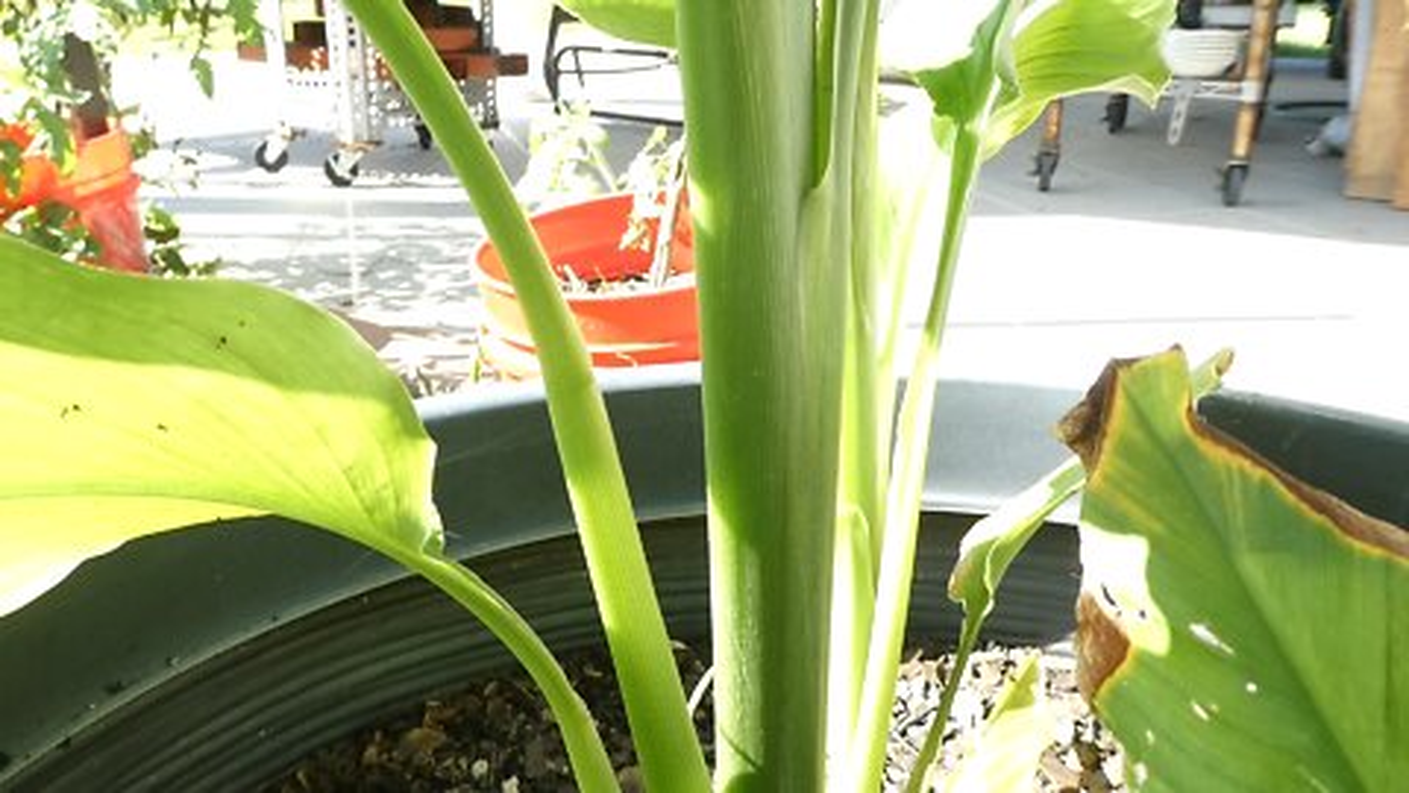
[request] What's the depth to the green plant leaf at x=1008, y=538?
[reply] The depth is 1.25 meters.
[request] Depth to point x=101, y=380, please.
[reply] I'd estimate 1.05 meters.
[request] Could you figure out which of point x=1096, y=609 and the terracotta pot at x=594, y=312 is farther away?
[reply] the terracotta pot at x=594, y=312
